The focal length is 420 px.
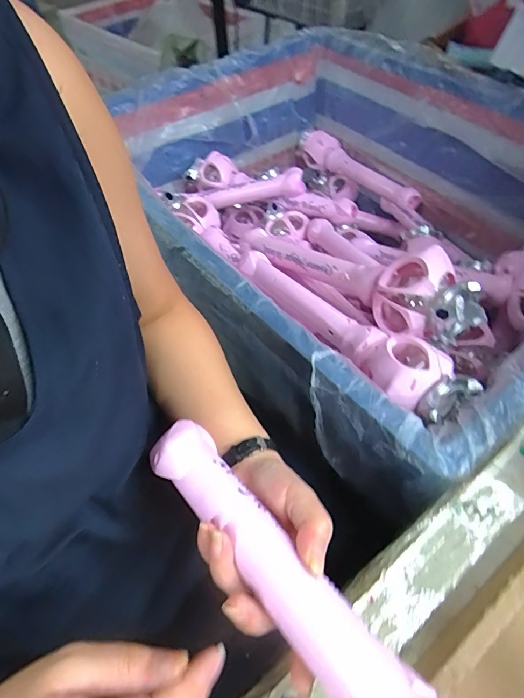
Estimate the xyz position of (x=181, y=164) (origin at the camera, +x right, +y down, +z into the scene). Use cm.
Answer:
(-16.9, -38.6, 87.2)

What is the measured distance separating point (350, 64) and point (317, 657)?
982 mm

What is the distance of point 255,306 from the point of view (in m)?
0.443

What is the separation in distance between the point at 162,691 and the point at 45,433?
133 millimetres

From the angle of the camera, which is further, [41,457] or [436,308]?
[436,308]

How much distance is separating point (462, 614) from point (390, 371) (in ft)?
0.656

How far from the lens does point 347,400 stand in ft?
1.234

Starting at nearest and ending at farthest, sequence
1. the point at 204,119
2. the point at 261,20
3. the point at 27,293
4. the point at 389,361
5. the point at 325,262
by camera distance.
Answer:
the point at 27,293 → the point at 389,361 → the point at 325,262 → the point at 204,119 → the point at 261,20

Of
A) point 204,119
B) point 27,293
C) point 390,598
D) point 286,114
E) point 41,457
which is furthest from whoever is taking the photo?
point 286,114

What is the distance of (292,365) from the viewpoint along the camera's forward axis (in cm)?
43.9

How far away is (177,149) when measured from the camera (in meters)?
0.854

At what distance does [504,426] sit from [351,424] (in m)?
0.124

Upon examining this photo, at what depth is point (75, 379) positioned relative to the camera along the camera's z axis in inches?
8.63

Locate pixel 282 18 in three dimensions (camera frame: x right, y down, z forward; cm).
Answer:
(7.8, -127.6, 161.3)

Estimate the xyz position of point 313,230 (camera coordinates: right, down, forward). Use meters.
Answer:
(0.094, -0.216, 0.764)

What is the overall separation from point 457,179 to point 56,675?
2.964 feet

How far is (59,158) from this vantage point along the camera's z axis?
0.193m

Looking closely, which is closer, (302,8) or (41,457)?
(41,457)

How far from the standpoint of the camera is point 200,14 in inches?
69.73

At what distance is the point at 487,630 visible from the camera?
237 millimetres

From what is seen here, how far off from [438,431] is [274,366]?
20.0cm

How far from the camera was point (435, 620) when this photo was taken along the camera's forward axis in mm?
288

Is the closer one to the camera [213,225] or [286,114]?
[213,225]
